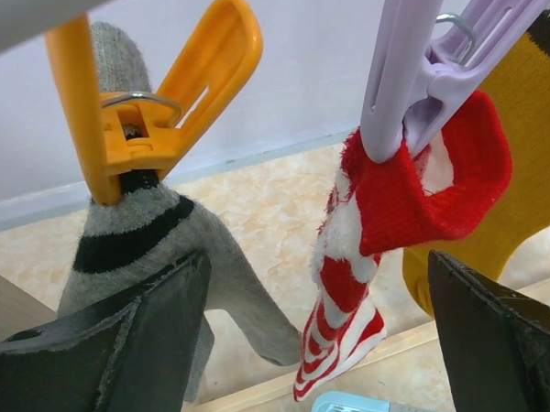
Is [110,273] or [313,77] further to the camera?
[313,77]

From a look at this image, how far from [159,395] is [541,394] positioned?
0.293 ft

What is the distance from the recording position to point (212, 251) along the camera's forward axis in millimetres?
138

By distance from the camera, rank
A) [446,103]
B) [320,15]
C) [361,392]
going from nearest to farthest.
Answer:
[446,103] < [361,392] < [320,15]

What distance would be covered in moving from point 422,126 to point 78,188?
0.574 metres

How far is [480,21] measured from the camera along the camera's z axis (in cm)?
7.7

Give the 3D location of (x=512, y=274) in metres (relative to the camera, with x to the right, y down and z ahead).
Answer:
(0.305, 0.088, 0.475)

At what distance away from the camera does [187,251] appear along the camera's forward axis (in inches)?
5.03

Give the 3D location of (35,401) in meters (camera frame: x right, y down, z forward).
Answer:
(-0.036, 0.029, 0.063)

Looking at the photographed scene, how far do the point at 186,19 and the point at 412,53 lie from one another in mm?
429

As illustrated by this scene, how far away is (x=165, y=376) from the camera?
0.359 ft

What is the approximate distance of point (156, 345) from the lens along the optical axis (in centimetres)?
10.4

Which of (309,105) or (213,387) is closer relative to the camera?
(213,387)

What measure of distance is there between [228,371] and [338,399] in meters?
0.143

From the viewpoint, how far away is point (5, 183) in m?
0.542

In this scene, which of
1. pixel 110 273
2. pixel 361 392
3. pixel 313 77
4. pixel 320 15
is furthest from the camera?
pixel 313 77

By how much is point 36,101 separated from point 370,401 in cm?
46.6

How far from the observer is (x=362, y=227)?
0.099m

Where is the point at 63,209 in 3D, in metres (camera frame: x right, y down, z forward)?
(-0.284, 0.004, 0.567)

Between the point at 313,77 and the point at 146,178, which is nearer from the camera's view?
the point at 146,178

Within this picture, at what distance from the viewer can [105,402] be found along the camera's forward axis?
0.081m

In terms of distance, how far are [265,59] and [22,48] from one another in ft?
0.829

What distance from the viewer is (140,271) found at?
11.6 cm
